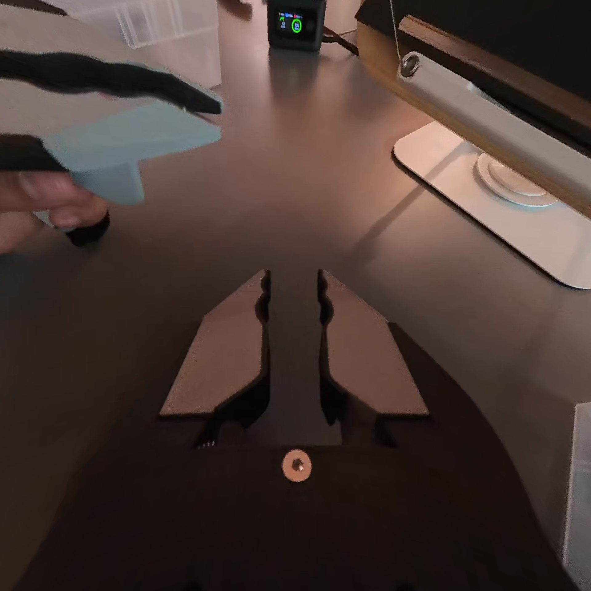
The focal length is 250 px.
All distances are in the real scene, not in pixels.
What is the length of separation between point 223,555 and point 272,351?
13.1 cm

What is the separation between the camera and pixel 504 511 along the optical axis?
0.155 feet

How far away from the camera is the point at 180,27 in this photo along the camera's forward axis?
23.9 cm

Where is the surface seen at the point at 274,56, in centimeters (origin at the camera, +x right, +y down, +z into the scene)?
(-2.9, -33.2, 34.4)

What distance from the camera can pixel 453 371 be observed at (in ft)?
0.565

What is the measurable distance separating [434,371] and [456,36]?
8.09 inches

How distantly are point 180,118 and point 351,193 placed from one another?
0.568ft

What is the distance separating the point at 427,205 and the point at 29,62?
0.897ft

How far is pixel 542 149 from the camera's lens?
137mm

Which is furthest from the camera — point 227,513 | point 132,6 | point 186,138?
point 132,6

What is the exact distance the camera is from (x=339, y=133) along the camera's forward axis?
0.920 feet

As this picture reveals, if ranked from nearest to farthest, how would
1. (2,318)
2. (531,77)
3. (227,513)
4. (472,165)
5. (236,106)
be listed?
(227,513)
(531,77)
(2,318)
(472,165)
(236,106)

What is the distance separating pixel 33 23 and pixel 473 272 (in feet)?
0.958

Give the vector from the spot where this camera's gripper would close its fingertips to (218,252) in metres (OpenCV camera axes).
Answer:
(-0.062, -0.021, 0.048)

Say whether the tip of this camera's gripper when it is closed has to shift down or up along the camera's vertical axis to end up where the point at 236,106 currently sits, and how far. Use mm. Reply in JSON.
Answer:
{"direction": "up", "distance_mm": 206}

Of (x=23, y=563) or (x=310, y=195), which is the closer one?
(x=23, y=563)

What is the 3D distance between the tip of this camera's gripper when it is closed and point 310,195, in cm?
11.7

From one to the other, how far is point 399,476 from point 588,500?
194 millimetres

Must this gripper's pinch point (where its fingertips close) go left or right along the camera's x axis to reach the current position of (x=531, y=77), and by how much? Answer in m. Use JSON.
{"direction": "right", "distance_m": 0.132}

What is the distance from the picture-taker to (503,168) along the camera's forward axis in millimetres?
254

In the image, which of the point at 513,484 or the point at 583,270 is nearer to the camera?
the point at 513,484

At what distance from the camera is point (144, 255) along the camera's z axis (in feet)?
0.639

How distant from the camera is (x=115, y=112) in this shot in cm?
9.4

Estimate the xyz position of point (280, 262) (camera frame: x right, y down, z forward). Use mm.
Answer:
(-12, -27, 201)

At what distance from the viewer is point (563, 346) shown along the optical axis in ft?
0.611

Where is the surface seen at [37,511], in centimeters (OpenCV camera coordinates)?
(-13.1, 10.9, 12.6)

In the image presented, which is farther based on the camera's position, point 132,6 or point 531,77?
point 132,6
